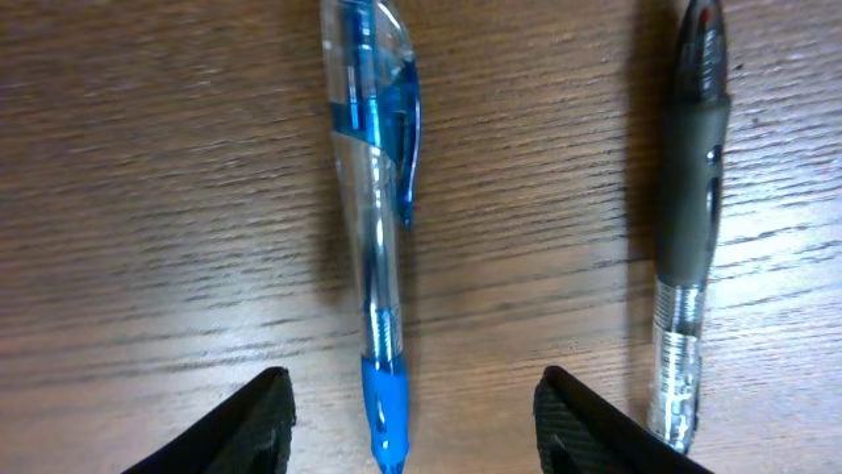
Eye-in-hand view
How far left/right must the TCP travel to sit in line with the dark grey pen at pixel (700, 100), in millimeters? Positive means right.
50
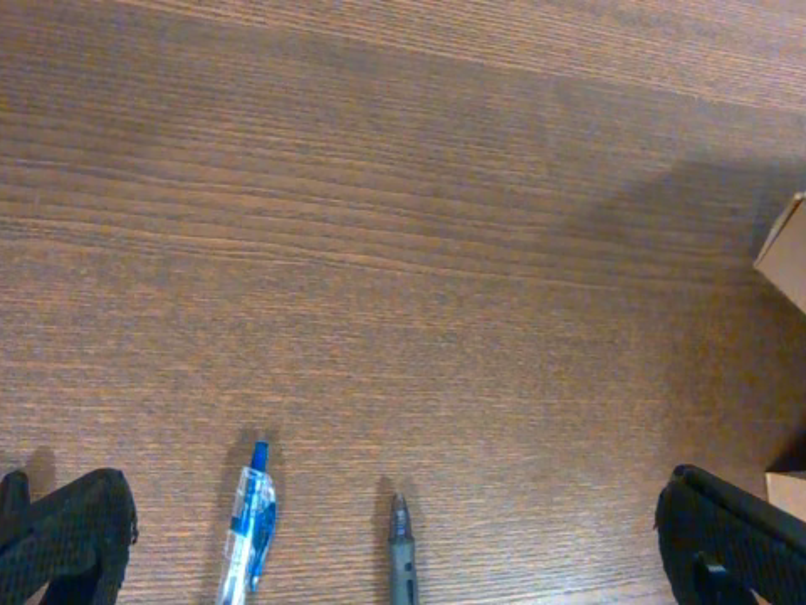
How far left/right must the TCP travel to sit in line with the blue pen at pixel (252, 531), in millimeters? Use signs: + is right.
-56
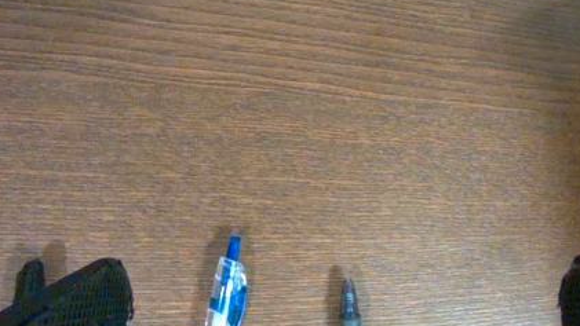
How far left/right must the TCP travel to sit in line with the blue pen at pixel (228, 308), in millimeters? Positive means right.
-56
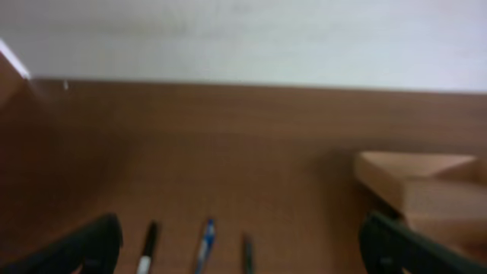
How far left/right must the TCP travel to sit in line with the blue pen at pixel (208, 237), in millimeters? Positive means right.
-52
